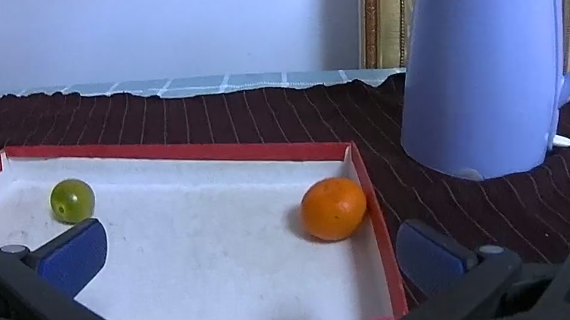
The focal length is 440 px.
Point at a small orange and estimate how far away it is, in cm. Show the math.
Location: (334, 208)
Edges: (299, 210), (367, 209)
Size in pixels = √((367 - 299)² + (210 - 209)²) = 68 px
Real size ≈ 4.2 cm
Depth = focal length · real size / size in pixels = 440 · 4.2 / 68 = 27.2 cm
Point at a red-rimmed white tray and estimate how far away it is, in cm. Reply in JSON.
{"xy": [377, 249], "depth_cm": 23.3}
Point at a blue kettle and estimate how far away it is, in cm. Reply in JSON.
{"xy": [499, 35], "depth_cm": 30.3}
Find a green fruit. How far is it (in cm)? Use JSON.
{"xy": [72, 200], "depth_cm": 29.9}
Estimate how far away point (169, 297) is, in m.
0.23
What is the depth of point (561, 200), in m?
0.28
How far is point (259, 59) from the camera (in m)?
0.91
